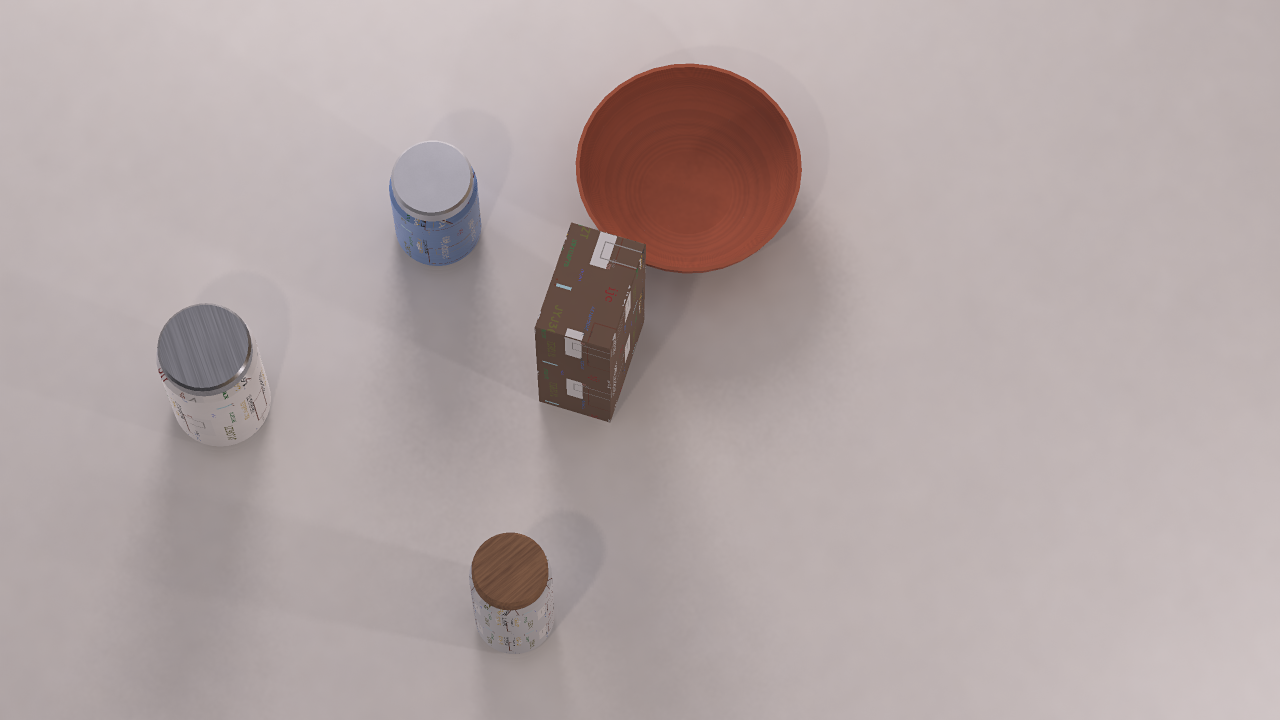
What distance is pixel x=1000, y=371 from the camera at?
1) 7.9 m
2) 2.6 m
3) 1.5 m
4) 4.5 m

2)

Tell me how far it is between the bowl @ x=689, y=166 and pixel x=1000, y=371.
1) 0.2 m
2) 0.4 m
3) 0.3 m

3)

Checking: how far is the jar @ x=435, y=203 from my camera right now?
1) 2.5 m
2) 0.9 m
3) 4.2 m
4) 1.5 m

1)

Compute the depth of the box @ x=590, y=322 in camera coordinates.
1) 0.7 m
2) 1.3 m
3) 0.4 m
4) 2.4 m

4)

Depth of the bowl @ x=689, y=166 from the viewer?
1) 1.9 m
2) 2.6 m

2)

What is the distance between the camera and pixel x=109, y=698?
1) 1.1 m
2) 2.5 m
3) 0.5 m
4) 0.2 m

2)

